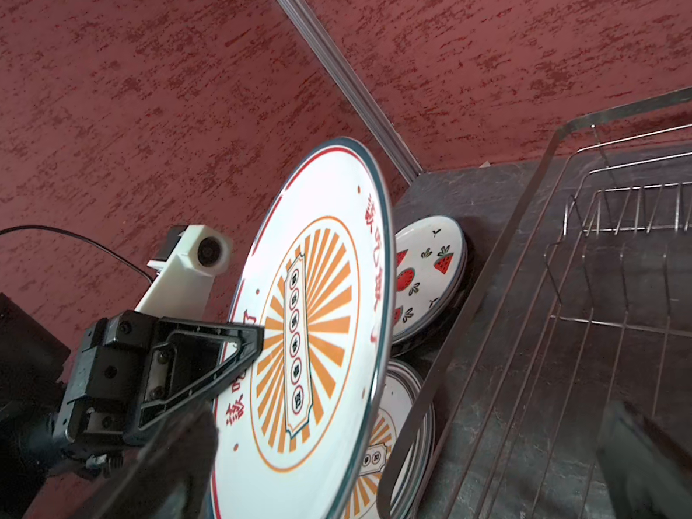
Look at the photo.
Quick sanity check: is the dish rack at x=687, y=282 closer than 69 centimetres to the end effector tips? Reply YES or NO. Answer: YES
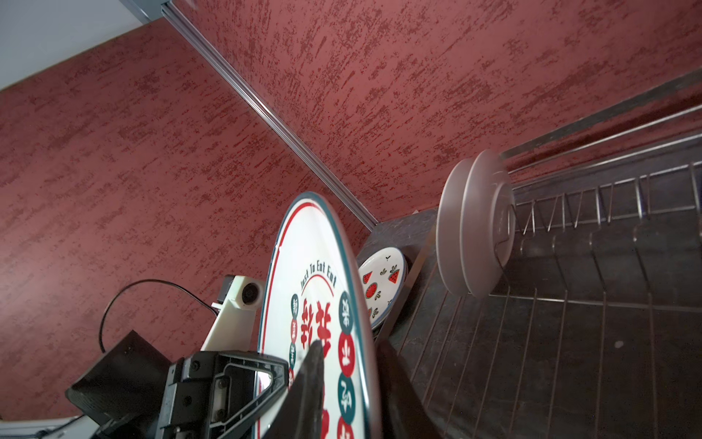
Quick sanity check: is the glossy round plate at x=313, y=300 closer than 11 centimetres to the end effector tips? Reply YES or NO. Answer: YES
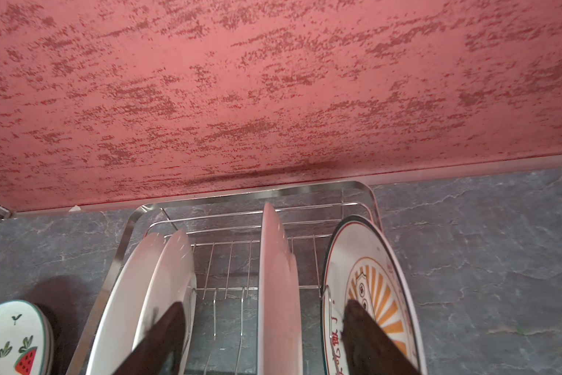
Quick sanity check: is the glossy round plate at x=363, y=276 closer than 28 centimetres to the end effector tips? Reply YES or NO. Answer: YES
